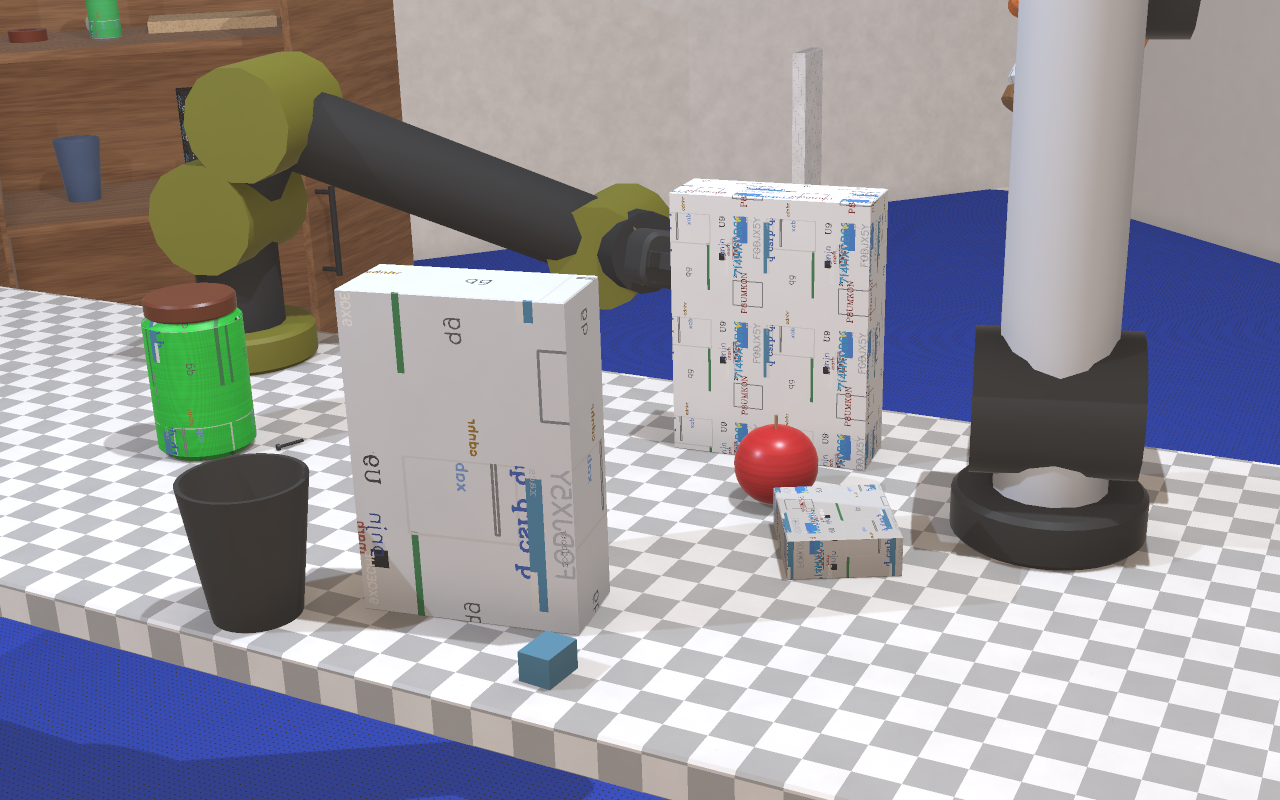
Operator: Looking at this photo, would you say the jar at x=198, y=371 is nearer to the camera than the box at x=837, y=532? True or false?
Robot: false
Operator: Can you tell how far the cup at x=248, y=537 is from the camera?
Robot: 36.9 inches
Operator: Is the block at x=547, y=660 located more distant from the camera compared to the surface at x=483, y=260? True or false?
Robot: false
